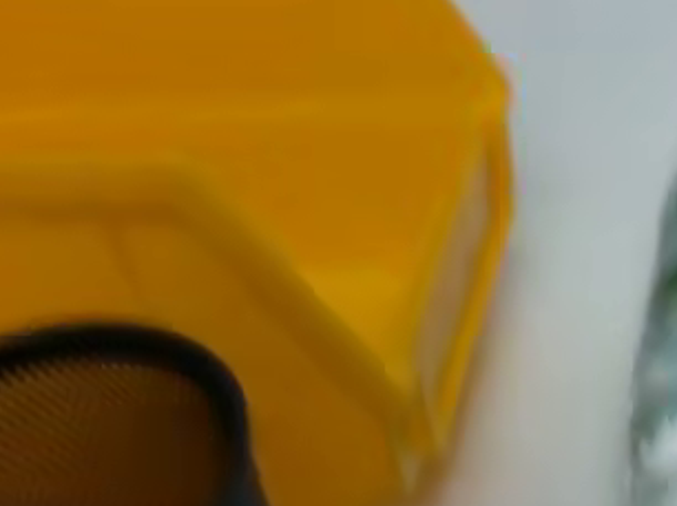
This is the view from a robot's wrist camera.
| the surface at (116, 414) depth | 0.265 metres |
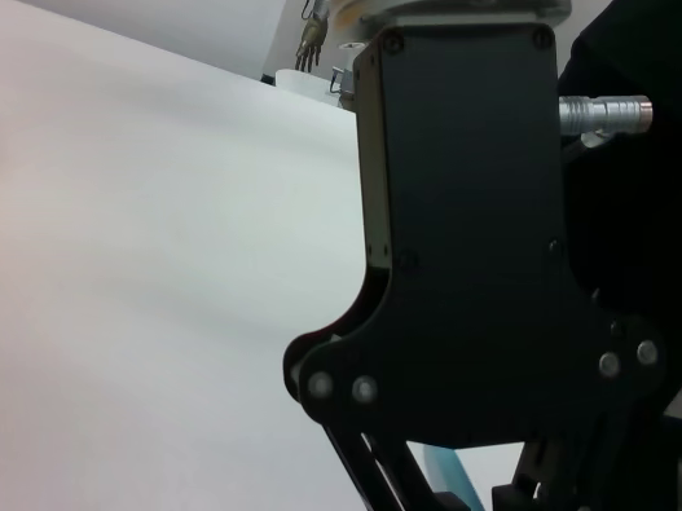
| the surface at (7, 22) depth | 0.643 metres |
